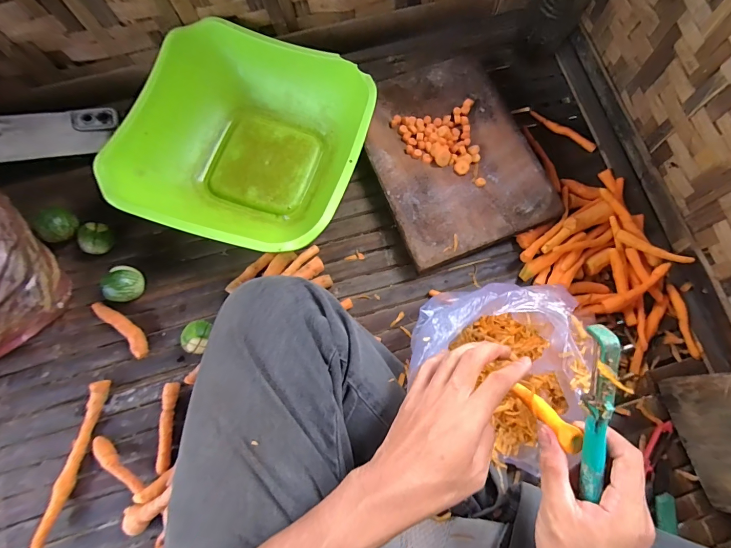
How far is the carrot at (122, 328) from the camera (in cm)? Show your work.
Endpoints: (96, 302), (146, 356)
True size ≈ 9.2 cm
Size in the image = √((146 − 96)² + (356 − 302)²) = 74 px
Focal length ≈ 370 px
Distance from the camera = focal length × true size / size in the image = 370 × 9.2 / 74 = 46.0 cm
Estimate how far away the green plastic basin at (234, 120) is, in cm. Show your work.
Endpoints: (133, 104), (351, 176)
True size ≈ 31.4 cm
Size in the image = √((351 − 133)² + (176 − 104)²) = 230 px
Distance from the camera = focal length × true size / size in the image = 370 × 31.4 / 230 = 50.5 cm
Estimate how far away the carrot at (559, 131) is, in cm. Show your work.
Endpoints: (529, 112), (595, 149)
True size ≈ 12.2 cm
Size in the image = √((595 − 529)² + (149 − 112)²) = 76 px
Distance from the camera = focal length × true size / size in the image = 370 × 12.2 / 76 = 59.4 cm
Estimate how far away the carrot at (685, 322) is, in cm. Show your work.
Endpoints: (671, 284), (697, 359)
True size ≈ 10.9 cm
Size in the image = √((697 − 671)² + (359 − 284)²) = 79 px
Distance from the camera = focal length × true size / size in the image = 370 × 10.9 / 79 = 51.1 cm
